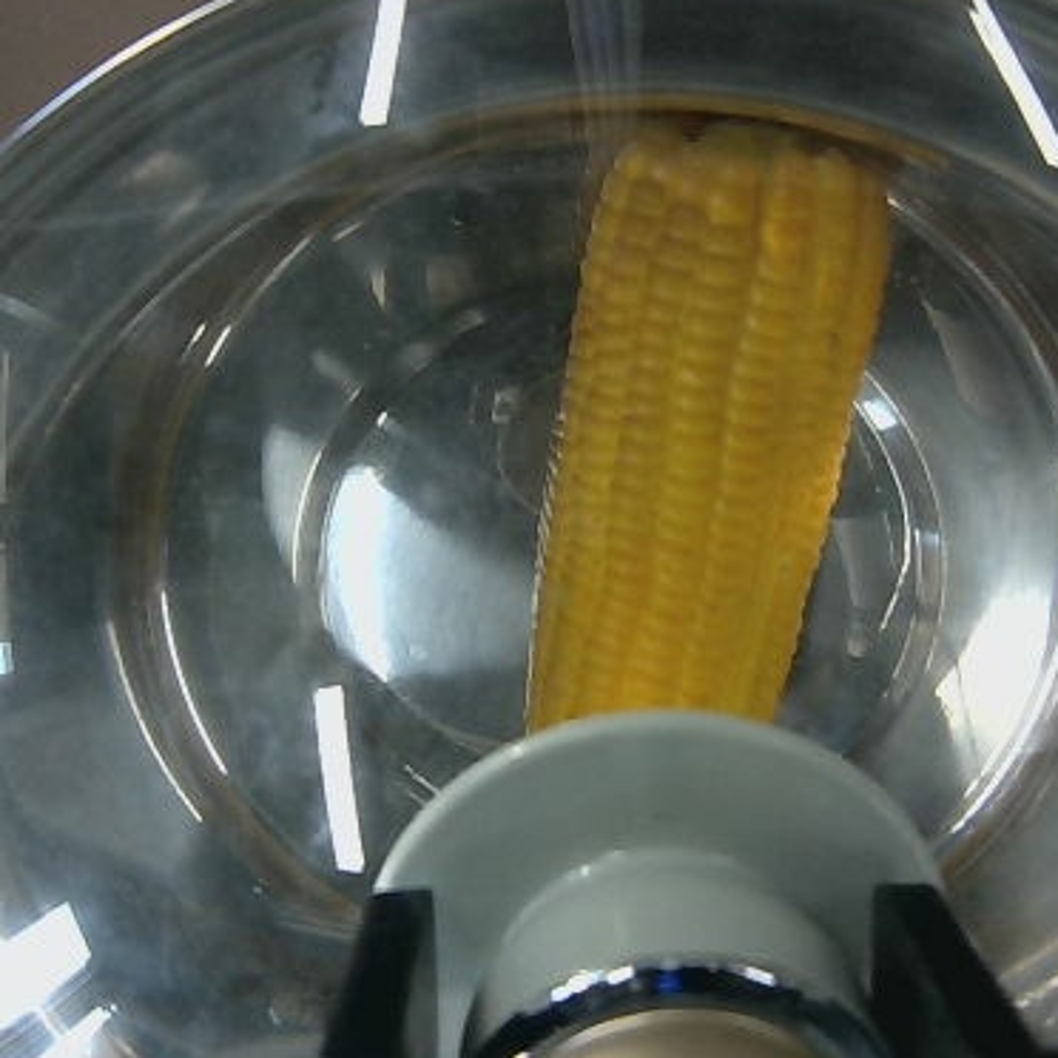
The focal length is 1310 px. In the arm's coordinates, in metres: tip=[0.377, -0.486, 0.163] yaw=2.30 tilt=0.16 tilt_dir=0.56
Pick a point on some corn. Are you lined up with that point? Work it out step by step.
Corn: pixel (738, 248)
Going straight down, the gripper lands at: (633, 707)
Error right in the image ~ 0.016 m
Error up in the image ~ 0.078 m
Image right, in the arm's axes = (cos(yaw), sin(yaw)) = (cos(2.30), sin(2.30)) = (-0.666, 0.746)
Image up, in the arm's axes = (-sin(yaw), cos(yaw)) = (-0.746, -0.666)
Move = error right * image right + error up * image up = 0.016 * (-0.666, 0.746) + 0.078 * (-0.746, -0.666) = (-0.069, -0.040) m
Target = tip + move = (0.377, -0.486) + (-0.069, -0.040) = (0.308, -0.526) m
Distance to move = sqrt((-0.069)**2 + (-0.040)**2) = 0.080 m
Lined up (within 0.02 m)? 0.080 >= 0.02, so no
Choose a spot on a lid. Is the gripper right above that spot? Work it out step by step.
Lid: pixel (143, 584)
Going straight down, the gripper lands at: (633, 707)
Error right in the image ~ -0.087 m
Error up in the image ~ 0.019 m
Image right, in the arm's axes = (cos(yaw), sin(yaw)) = (cos(2.30), sin(2.30)) = (-0.666, 0.746)
Image up, in the arm's axes = (-sin(yaw), cos(yaw)) = (-0.746, -0.666)
Move = error right * image right + error up * image up = -0.087 * (-0.666, 0.746) + 0.019 * (-0.746, -0.666) = (0.044, -0.078) m
Target = tip + move = (0.377, -0.486) + (0.044, -0.078) = (0.421, -0.564) m
Distance to move = sqrt(0.044**2 + (-0.078)**2) = 0.090 m
Lined up (within 0.02 m)? 0.090 >= 0.02, so no
